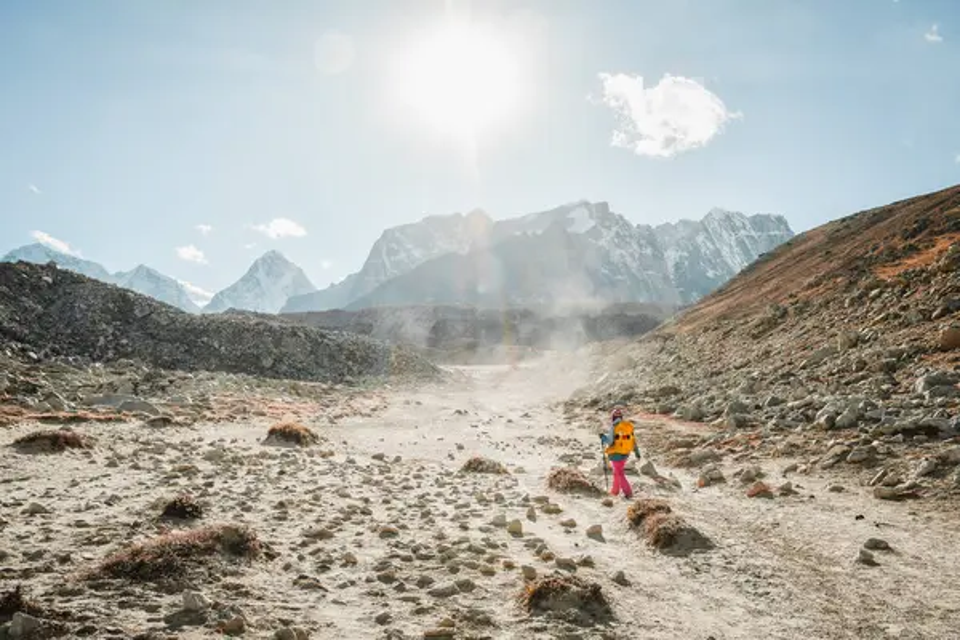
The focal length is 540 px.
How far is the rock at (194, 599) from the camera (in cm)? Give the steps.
Opposite edges: (181, 601), (209, 601)
Actual size ≈ 34.3 cm
Size in the image = 209 − 181 = 28 px
Depth = focal length × actual size ÷ size in the image = 540 × 34.3 ÷ 28 = 661.5 cm
